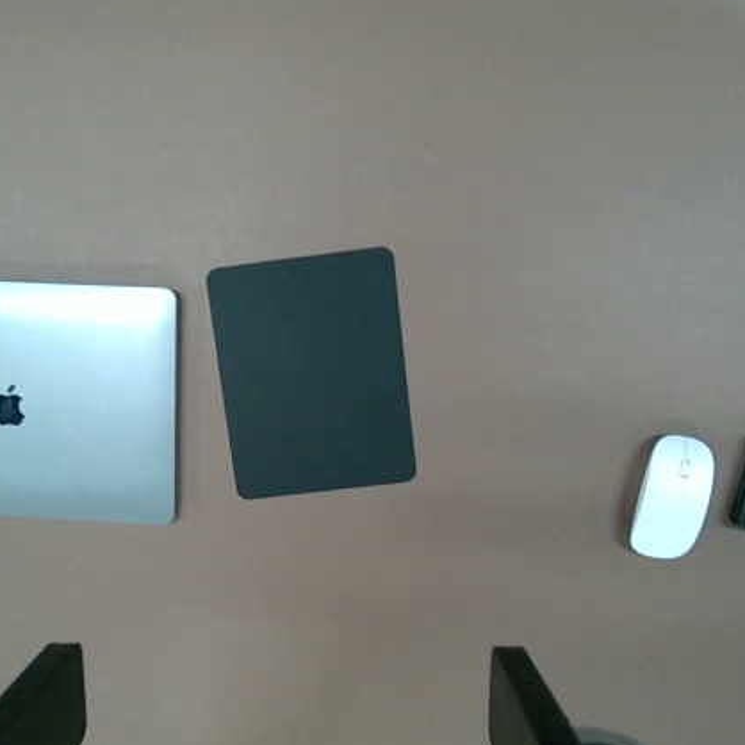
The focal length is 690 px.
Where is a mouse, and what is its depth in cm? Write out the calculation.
Location: (674, 494)
Endpoints: (659, 557), (689, 438)
Size in the image = sqrt((689 - 659)^2 + (557 - 438)^2) = 123 px
True size: about 10.9 cm
Distance = focal length * true size / size in the image = 690 * 10.9 / 123 = 61.1 cm
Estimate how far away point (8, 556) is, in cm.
63.2
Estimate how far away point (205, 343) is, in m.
0.601
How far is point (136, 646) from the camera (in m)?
0.643
